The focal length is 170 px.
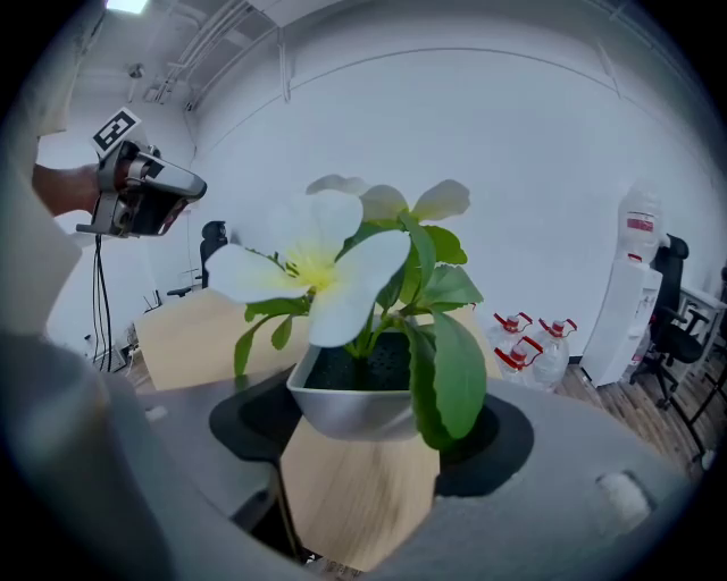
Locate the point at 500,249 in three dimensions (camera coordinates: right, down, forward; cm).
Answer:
(72.6, -20.3, 75.3)

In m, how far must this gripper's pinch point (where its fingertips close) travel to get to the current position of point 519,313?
0.953

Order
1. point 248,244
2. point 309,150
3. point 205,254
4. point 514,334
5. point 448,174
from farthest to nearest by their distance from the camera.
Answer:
1. point 248,244
2. point 205,254
3. point 309,150
4. point 448,174
5. point 514,334

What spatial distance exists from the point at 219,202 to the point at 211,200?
8.44 inches

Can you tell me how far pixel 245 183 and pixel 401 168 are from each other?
52.19 inches

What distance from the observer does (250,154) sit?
109.9 cm

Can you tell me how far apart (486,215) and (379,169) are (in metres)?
0.619

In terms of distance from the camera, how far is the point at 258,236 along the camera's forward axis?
1323mm

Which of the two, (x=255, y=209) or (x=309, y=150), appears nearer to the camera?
(x=309, y=150)

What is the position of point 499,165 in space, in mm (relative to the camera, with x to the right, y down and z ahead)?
(691, -620, 621)

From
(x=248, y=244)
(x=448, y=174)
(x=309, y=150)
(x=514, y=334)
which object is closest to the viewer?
(x=514, y=334)

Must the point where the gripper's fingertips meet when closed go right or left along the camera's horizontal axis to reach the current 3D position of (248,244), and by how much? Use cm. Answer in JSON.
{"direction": "left", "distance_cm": 105.0}

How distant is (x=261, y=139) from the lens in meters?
1.016

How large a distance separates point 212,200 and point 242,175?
2.159 feet

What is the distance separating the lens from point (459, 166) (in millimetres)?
700

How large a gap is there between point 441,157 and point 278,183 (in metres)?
1.098

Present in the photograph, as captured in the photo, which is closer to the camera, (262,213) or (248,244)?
(262,213)

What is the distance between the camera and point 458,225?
80.0cm

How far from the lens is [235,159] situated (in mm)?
1169

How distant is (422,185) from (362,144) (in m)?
0.424

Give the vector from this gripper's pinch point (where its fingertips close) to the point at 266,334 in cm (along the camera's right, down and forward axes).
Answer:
(-15.2, 2.4, 15.3)

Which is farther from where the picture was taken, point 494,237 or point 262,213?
point 262,213

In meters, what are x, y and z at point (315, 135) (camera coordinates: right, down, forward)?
(-0.308, -0.997, 0.889)

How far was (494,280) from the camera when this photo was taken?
81.1 centimetres

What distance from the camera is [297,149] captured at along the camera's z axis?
3.151 feet

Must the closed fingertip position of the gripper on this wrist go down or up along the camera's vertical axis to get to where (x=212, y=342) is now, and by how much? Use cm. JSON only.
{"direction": "down", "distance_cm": 3.9}

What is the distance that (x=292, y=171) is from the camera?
3.367ft
